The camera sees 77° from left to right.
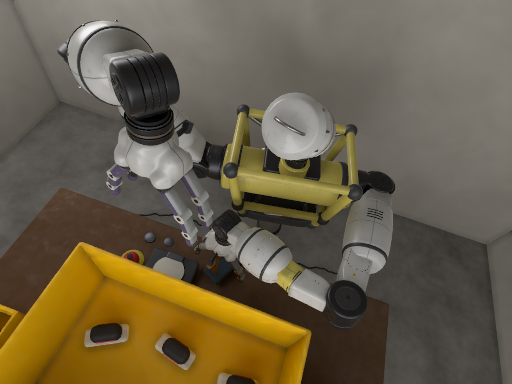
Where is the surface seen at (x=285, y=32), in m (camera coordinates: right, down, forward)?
(0.168, -0.907, 1.819)

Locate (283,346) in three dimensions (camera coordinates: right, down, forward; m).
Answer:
(0.113, 0.634, 1.314)

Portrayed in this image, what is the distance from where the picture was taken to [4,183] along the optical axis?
2.45 m

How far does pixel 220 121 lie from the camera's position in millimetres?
2541

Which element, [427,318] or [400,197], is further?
[400,197]

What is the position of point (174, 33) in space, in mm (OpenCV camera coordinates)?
(-521, -1013, 2046)

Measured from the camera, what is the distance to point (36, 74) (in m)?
2.63

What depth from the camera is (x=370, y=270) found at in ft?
3.33

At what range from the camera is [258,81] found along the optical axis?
213.5 centimetres

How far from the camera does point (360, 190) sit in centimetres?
106.9

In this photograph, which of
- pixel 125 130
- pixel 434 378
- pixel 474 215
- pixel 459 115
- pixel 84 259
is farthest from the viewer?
pixel 474 215

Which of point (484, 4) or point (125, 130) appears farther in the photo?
point (484, 4)

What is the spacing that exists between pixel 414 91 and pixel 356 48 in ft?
1.41

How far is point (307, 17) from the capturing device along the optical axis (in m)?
1.72

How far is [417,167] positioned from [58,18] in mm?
2741

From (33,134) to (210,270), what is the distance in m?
2.30

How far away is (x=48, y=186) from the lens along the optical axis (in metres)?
2.48

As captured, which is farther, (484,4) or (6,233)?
(6,233)

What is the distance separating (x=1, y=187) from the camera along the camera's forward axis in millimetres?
2428

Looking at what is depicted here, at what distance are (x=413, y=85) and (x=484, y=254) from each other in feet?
5.63

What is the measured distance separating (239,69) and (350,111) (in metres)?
0.78

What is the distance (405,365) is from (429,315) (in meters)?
0.42

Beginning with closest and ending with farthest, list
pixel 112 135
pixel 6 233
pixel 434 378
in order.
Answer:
pixel 434 378 → pixel 6 233 → pixel 112 135
